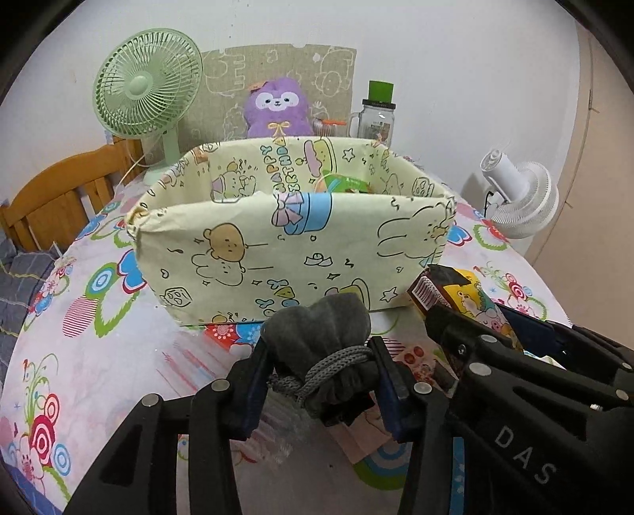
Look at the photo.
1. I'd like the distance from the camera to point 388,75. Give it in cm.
45 centimeters
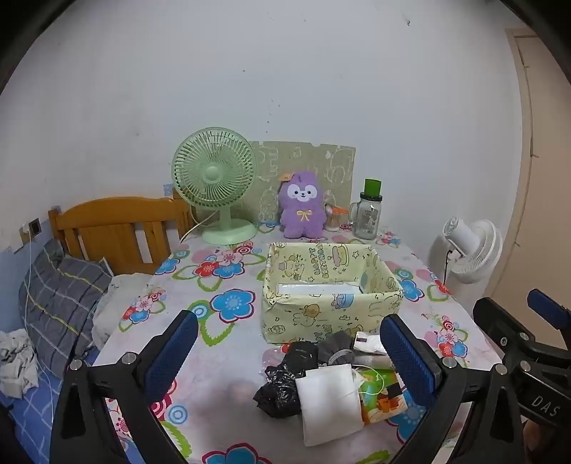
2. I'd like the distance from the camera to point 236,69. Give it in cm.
53 centimeters
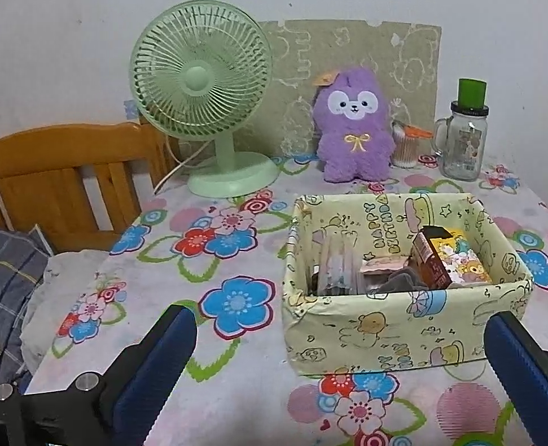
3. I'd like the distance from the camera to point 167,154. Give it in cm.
72 centimeters
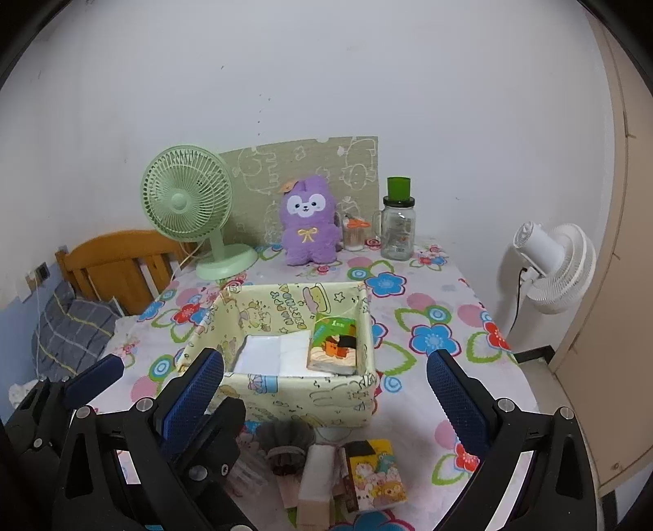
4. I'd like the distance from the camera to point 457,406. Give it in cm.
8 centimeters
